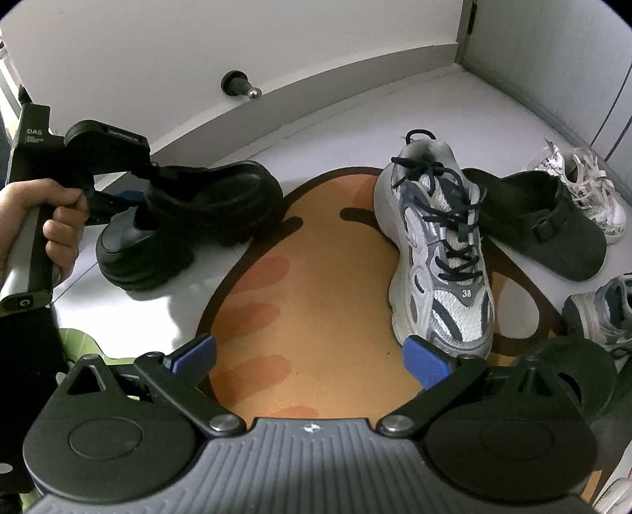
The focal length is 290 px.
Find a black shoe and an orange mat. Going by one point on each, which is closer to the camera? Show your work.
Black shoe: at (134, 257), depth ≈ 27.4 cm
Orange mat: at (316, 297), depth ≈ 32.2 cm
Comparison: 27.4 < 32.2
Answer: black shoe
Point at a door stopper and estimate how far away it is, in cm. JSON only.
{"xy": [241, 85], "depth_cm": 35.2}
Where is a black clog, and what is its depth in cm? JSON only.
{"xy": [553, 225], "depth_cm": 27.2}
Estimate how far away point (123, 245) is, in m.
0.268
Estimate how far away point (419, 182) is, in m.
0.237
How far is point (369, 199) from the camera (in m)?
0.381
